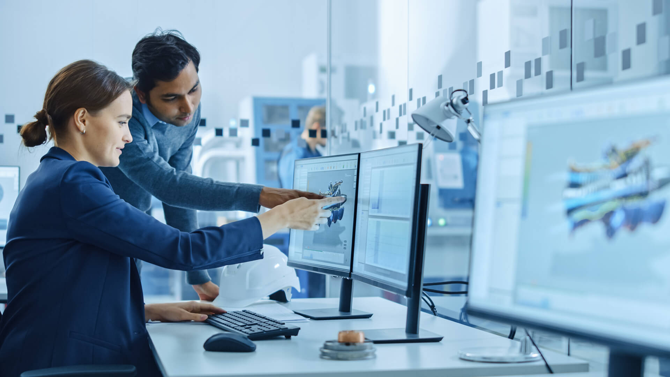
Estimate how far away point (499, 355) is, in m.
1.083
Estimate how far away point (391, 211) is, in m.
1.309
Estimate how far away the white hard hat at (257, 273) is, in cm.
176.0
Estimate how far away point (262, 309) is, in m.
1.652
